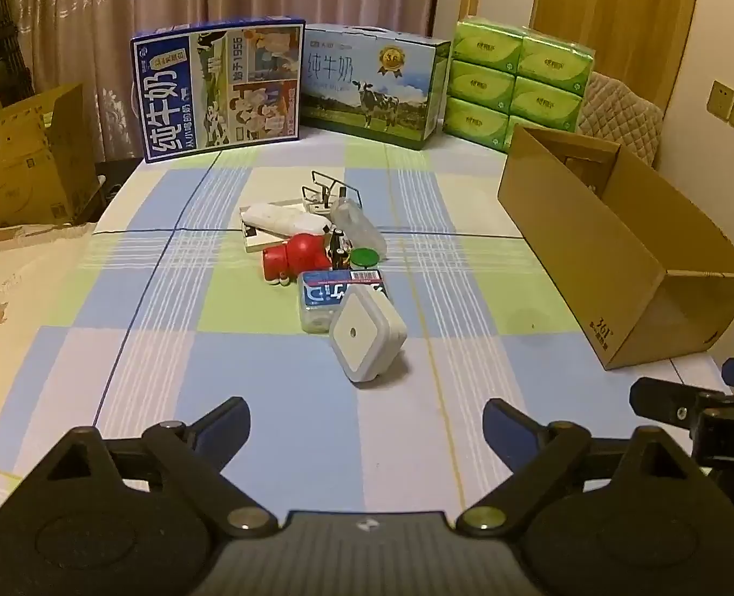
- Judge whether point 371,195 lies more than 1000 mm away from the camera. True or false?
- false
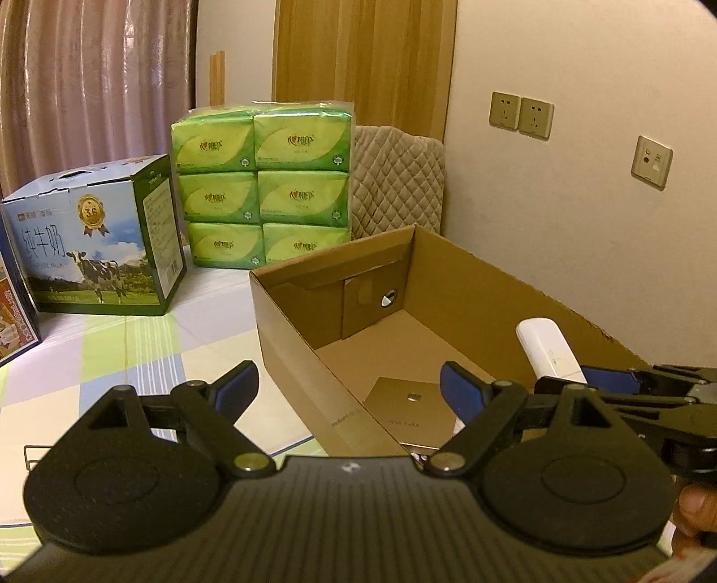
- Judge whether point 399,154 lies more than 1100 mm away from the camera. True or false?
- false
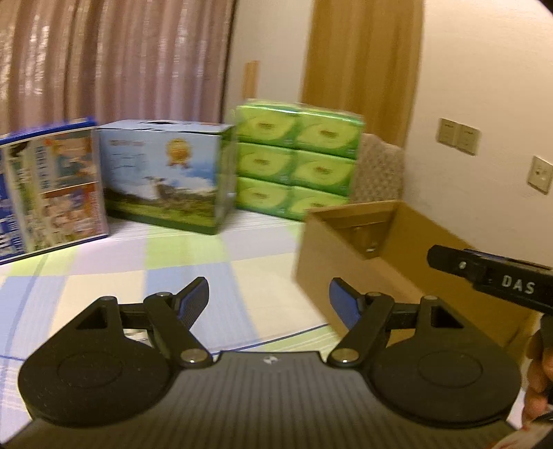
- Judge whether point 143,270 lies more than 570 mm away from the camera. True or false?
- false
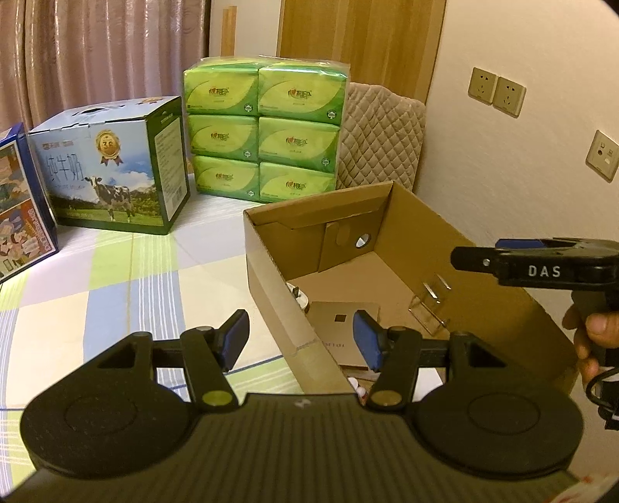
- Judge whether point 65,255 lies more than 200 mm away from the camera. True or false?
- true
